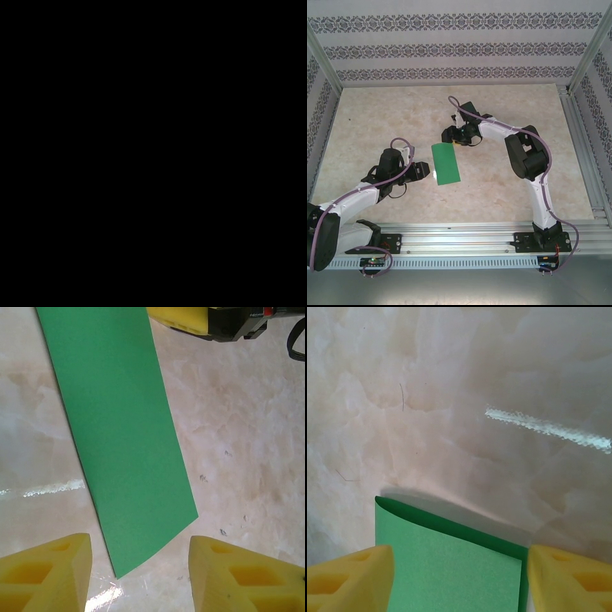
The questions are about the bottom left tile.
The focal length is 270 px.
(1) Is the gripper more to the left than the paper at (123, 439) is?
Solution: No.
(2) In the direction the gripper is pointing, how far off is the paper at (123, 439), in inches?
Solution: About 4.2 inches, forward only.
